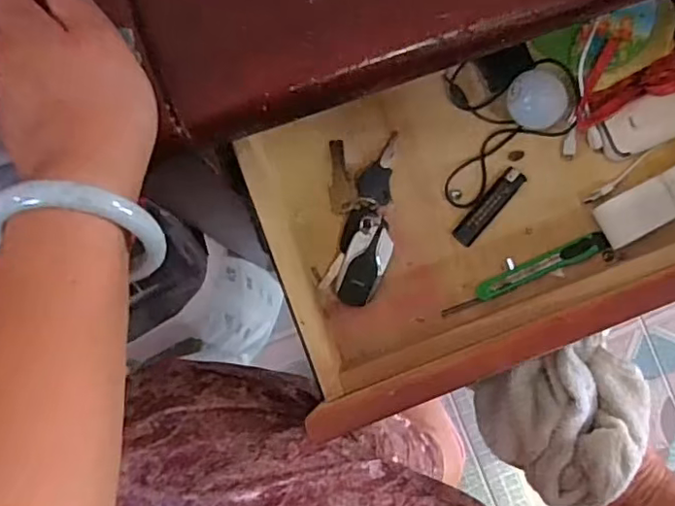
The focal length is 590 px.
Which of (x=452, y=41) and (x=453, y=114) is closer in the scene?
(x=452, y=41)

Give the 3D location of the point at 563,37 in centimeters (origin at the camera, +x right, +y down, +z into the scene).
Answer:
(18.9, -17.8, 47.6)

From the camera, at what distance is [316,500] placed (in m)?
0.397

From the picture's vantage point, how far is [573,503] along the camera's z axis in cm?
39.9

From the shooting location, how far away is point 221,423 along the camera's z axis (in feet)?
1.375

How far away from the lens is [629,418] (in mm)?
391

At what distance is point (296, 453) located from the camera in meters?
0.417

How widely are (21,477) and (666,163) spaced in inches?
19.25

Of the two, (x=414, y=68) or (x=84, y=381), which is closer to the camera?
(x=84, y=381)

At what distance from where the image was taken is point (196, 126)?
0.348 meters

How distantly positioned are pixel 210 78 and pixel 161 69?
0.084 ft

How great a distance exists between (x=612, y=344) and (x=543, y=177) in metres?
0.427

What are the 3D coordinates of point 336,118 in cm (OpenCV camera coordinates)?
(0.3, -11.1, 50.3)

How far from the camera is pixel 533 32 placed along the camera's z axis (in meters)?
0.354

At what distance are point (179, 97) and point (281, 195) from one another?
163mm

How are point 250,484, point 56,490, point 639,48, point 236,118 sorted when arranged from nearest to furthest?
point 56,490, point 236,118, point 250,484, point 639,48

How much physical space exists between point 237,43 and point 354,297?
0.682 ft

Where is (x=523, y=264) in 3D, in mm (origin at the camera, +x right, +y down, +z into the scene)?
(158, 10, 479)

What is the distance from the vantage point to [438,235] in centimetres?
48.6

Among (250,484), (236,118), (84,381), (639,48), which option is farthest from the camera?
(639,48)

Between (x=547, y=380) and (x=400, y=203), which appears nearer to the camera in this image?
(x=547, y=380)

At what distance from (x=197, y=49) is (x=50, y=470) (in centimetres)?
23.0

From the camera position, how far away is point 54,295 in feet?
0.865
